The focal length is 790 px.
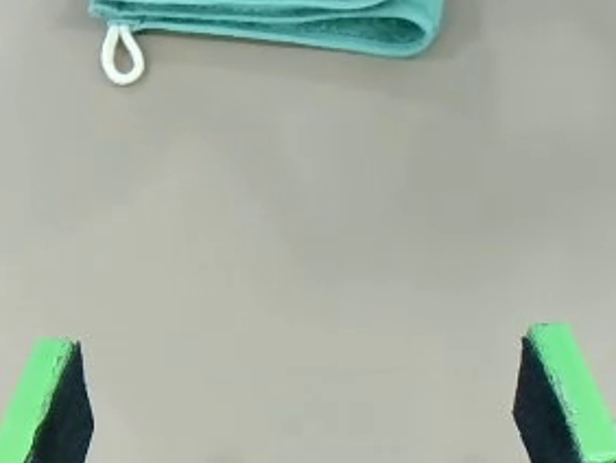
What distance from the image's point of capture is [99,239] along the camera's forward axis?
1.040 feet

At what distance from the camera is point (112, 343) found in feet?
0.972

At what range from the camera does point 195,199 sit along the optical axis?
32.7 centimetres

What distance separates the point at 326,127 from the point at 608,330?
0.148 meters

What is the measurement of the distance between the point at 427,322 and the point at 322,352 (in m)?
0.042

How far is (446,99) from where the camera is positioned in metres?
0.352

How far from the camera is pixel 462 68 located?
0.360 m

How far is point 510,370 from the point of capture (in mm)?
293

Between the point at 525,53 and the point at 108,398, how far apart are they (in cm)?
24.5

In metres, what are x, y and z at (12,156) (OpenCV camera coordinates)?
(-0.132, -0.031, 0.335)

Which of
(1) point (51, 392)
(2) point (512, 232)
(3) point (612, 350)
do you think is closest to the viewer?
(1) point (51, 392)

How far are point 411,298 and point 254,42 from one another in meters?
0.145

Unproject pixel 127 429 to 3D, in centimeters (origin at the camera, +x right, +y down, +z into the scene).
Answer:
(-6.6, 7.4, 28.1)

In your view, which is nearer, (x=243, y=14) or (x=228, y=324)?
(x=228, y=324)

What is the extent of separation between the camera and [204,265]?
1.026 ft

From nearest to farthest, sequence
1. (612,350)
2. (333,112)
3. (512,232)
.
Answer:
(612,350) < (512,232) < (333,112)

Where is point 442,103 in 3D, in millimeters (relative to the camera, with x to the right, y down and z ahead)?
(61, -57, 350)

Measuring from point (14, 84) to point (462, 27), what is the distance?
0.219m

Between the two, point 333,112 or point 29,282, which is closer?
point 29,282

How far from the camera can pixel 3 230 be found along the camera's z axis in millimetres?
318

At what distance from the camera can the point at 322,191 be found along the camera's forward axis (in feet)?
1.078

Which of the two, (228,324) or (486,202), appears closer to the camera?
(228,324)

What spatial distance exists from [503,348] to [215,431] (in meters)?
0.113
